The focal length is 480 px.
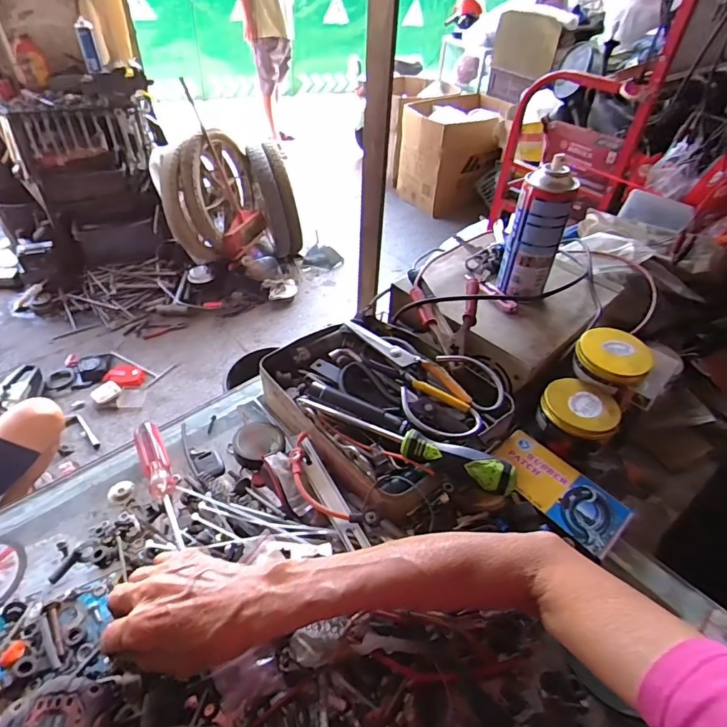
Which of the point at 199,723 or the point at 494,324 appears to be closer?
the point at 199,723

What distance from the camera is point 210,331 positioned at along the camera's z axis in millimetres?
2309

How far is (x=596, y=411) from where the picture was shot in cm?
53.7

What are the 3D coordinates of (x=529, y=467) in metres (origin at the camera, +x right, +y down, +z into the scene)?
(0.185, 0.116, 0.530)

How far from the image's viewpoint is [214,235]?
2.43 metres

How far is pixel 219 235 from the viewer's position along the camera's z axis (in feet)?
8.04

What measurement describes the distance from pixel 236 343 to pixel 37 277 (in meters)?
1.04

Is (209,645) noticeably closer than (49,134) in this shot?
Yes

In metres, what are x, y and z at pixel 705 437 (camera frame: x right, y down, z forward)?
(0.538, 0.117, 0.750)

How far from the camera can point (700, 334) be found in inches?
35.92

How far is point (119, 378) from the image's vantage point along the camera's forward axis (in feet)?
6.45

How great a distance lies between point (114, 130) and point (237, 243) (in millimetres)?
736

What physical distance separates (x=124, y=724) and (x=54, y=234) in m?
2.62

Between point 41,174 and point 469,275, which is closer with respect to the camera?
point 469,275

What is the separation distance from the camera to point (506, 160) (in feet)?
4.24

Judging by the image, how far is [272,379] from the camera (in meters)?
0.55

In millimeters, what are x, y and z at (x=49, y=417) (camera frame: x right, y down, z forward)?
(-860, 148, 1305)

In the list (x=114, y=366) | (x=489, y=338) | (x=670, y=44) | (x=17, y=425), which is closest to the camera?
(x=489, y=338)

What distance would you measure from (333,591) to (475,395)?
0.994 ft

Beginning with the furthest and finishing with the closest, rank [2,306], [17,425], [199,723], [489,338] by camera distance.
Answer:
1. [2,306]
2. [17,425]
3. [489,338]
4. [199,723]

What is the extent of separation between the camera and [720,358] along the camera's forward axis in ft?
3.08

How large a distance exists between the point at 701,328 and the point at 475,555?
807 mm

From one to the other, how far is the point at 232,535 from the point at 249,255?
2.32m
